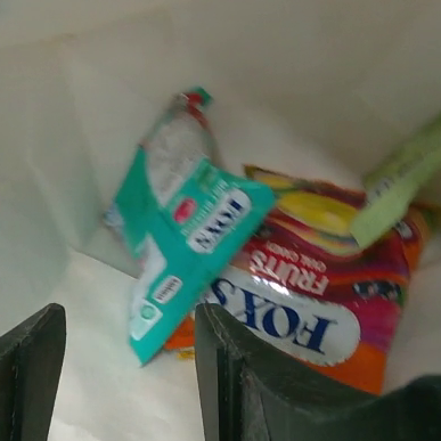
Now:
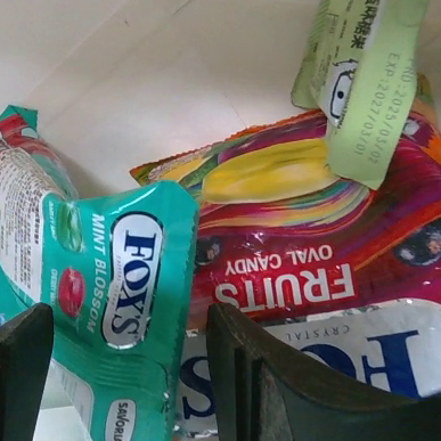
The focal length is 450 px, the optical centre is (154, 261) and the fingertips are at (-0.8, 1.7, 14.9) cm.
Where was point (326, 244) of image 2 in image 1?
[323, 263]
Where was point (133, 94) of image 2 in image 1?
[273, 122]
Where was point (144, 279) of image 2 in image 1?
[227, 225]
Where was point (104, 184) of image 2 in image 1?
[223, 162]
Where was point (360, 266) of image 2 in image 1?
[333, 282]
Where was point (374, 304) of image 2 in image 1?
[326, 302]
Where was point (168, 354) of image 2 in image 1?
[213, 268]
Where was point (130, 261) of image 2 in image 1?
[225, 212]
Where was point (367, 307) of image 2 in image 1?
[323, 302]
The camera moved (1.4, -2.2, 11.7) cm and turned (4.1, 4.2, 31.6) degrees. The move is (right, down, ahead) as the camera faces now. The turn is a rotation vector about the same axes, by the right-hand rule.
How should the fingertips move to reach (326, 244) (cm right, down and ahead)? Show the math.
Same point in image 1: (323, 263)
Lens distortion: small
Corrected for the turn = (323, 263) rotated by (-4.1, -4.2, -31.6) degrees = (273, 215)
Parallax in x = 273 − 326 = -53 px
Pixels from centre = 273 − 154 = 119 px
Depth = (focal length × move right − pixels from centre × move ahead) ÷ parallax = (450 × 1.4 − 119 × 11.7) ÷ (-53) = (630 − 1392.3) ÷ (-53) = -762.3 ÷ (-53) = 14.4 cm
Right of the camera = (x − centre x) × depth ÷ focal length = (326 − 154) × 14.4 ÷ 450 = 5.5 cm
Down from the camera = (y − centre y) × depth ÷ focal length = (244 − 261) × 14.4 ÷ 450 = -0.5 cm
Offset = (right, down, depth) − fingertips = (5.5, -0.5, 14.4) − (-0.8, 1.7, 14.9) = (6.3, -2.2, -0.5) cm
Between the fingers? no
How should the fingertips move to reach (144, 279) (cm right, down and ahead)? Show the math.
Same point in image 1: (227, 225)
Lens distortion: small
Corrected for the turn = (227, 225) rotated by (-4.1, -4.2, -31.6) degrees = (174, 232)
Parallax in y = 232 − 279 = -47 px
Pixels from centre = 232 − 261 = -29 px
Depth = (focal length × move down − pixels from centre × move ahead) ÷ parallax = (450 × (-2.2) − (-29) × 11.7) ÷ (-47) = (-990 − (-339.3)) ÷ (-47) = -650.7 ÷ (-47) = 13.8 cm
Right of the camera = (x − centre x) × depth ÷ focal length = (144 − 154) × 13.8 ÷ 450 = -0.3 cm
Down from the camera = (y − centre y) × depth ÷ focal length = (279 − 261) × 13.8 ÷ 450 = 0.6 cm
Offset = (right, down, depth) − fingertips = (-0.3, 0.6, 13.8) − (-0.8, 1.7, 14.9) = (0.5, -1.1, -1.1) cm
Between the fingers? maybe
